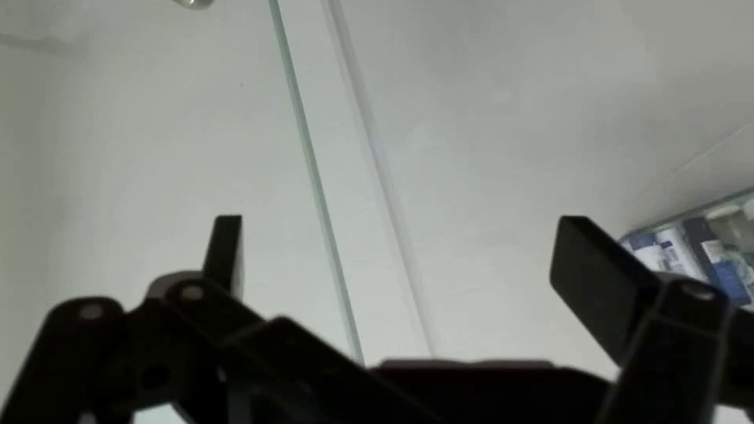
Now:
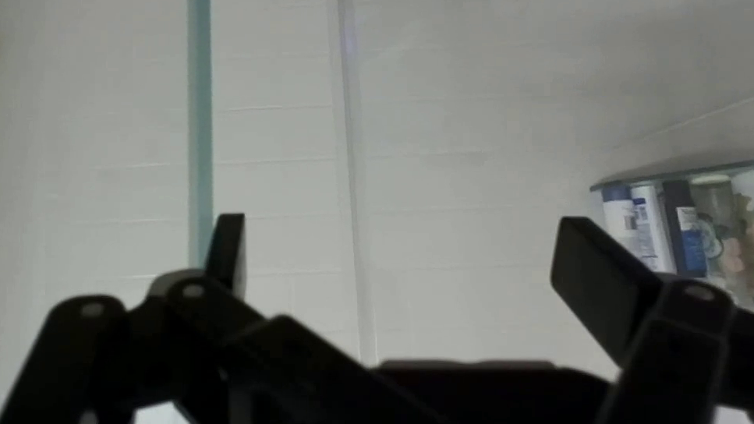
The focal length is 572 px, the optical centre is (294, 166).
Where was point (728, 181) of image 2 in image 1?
[740, 210]
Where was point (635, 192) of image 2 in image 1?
[660, 237]
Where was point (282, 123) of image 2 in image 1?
[325, 233]
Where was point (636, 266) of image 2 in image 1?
on the gripper
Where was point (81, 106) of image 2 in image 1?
[145, 250]
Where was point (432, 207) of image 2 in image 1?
[477, 285]
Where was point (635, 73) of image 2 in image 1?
[628, 132]
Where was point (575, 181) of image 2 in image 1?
hidden
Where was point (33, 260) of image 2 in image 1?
hidden
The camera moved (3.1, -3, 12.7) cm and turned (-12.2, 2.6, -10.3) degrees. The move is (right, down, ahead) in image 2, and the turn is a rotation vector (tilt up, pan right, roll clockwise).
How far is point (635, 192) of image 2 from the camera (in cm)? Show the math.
Same point in image 1: (660, 237)
Lens distortion: small
With the camera's turn undone = (660, 237) rotated by (12.2, -2.6, 10.3) degrees = (612, 175)
Disparity in x = 612 - 635 = -23 px
Pixels from centre = 612 - 294 = 318 px
Depth = (focal length * move right - pixels from centre * move ahead) / disparity = (572 * 3.1 - 318 * 12.7) / (-23) = (1773.2 - 4038.6) / (-23) = -2265.4 / (-23) = 98.5 cm
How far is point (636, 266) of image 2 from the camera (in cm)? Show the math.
Same point in image 1: it moves with the camera, so can't triangulate
Depth: about 12.9 cm
